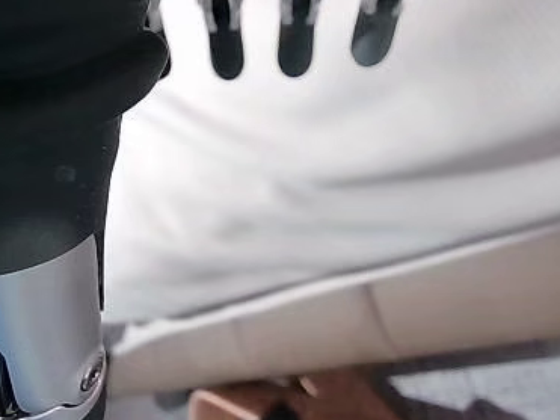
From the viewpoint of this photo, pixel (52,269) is 2.6 in away.
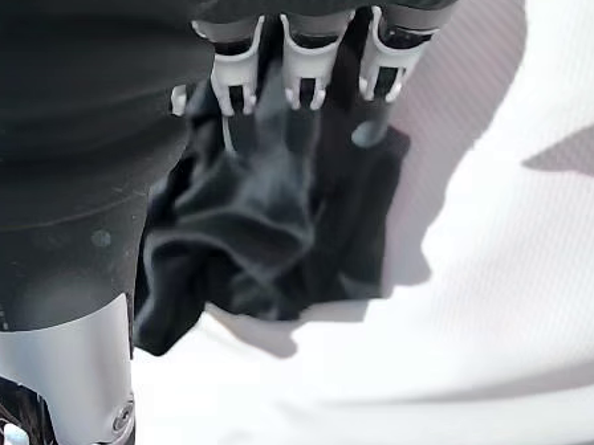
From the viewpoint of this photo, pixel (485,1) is 9.5 in away.
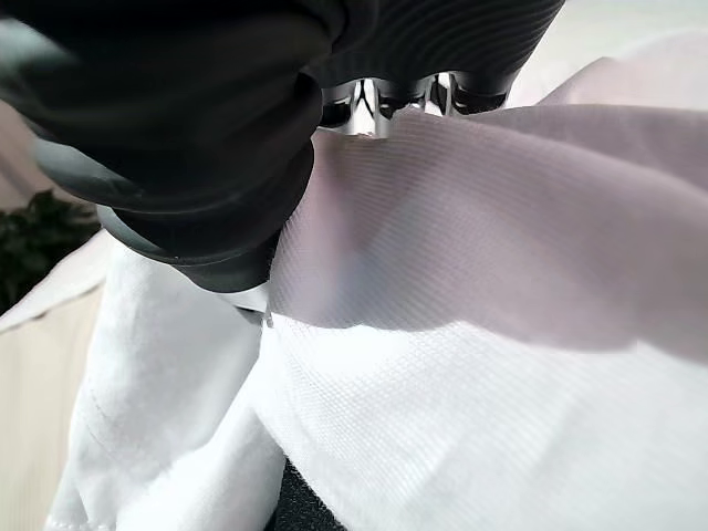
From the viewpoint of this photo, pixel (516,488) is 2.9 in away.
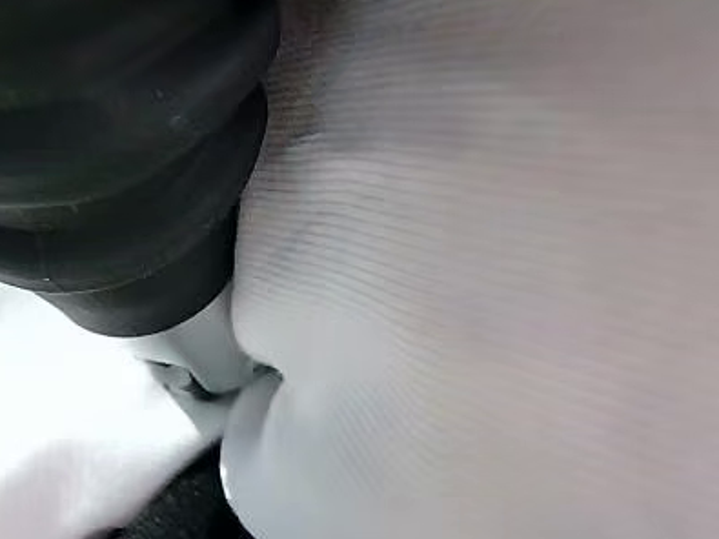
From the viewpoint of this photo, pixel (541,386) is 2.6 in away.
